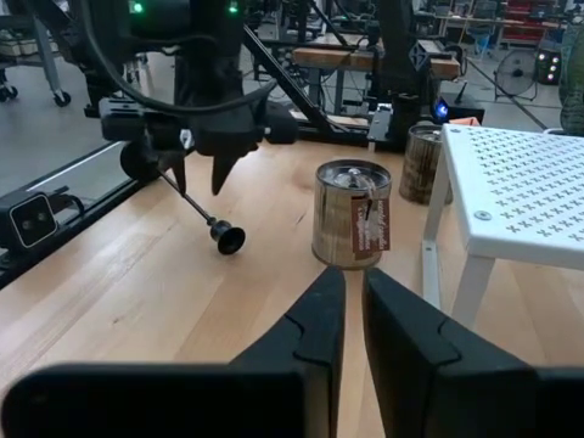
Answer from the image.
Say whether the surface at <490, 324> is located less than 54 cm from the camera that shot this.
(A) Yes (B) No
(A)

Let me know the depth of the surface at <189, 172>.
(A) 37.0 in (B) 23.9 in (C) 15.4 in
(B)

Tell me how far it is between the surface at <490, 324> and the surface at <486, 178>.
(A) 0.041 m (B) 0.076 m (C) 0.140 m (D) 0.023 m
(C)

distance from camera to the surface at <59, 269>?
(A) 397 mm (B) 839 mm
(A)

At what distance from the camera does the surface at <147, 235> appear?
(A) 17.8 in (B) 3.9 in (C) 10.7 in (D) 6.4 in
(A)

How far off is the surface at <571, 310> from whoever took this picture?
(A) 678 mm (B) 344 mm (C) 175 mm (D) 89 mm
(B)

